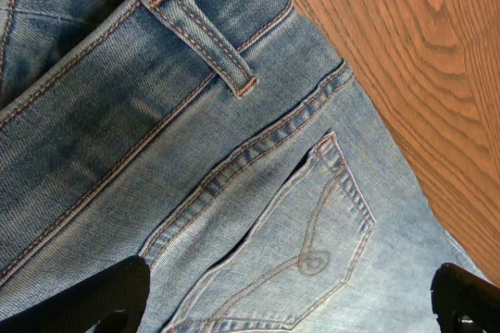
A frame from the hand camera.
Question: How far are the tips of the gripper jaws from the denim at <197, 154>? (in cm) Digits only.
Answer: 8.7

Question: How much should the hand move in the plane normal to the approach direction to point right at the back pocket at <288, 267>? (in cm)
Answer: left by 0.2 and down by 8.7

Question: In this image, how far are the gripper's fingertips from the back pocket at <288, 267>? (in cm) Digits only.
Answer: 12.6

